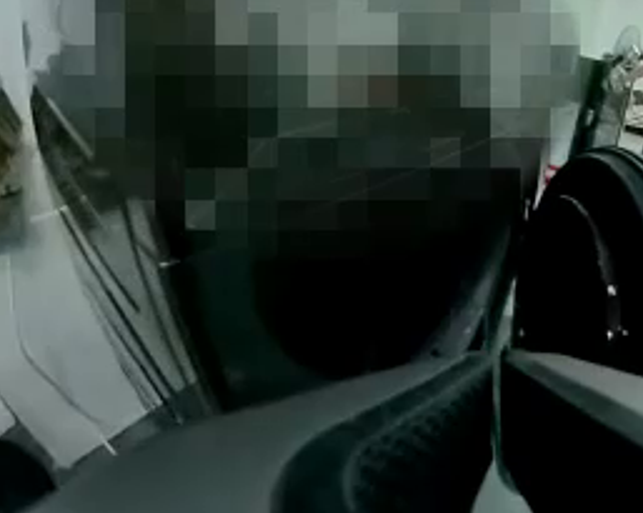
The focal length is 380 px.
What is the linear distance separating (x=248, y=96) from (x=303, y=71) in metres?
0.027

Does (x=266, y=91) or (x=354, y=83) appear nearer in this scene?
(x=266, y=91)

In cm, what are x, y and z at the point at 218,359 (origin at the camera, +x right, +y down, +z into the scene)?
(-4.8, 4.7, 18.9)

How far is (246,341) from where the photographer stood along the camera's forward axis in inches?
7.67

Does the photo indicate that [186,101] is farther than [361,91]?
No

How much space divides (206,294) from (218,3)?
0.370 feet

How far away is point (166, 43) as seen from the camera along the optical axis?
0.123m

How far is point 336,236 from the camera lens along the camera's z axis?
0.205 meters

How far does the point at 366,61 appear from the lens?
0.171 metres

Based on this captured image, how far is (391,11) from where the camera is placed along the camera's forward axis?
165 millimetres

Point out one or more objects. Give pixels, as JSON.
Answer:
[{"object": "door", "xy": [629, 274]}]

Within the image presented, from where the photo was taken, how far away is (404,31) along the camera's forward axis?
17.5 cm

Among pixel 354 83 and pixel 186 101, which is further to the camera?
pixel 354 83

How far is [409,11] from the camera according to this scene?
0.562 ft

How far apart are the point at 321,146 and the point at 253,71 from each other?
0.048 metres

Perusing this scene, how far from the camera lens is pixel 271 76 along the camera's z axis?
150 millimetres

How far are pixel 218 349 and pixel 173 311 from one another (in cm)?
2.9

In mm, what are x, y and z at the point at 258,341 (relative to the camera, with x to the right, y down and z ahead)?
(-31, 41, 199)
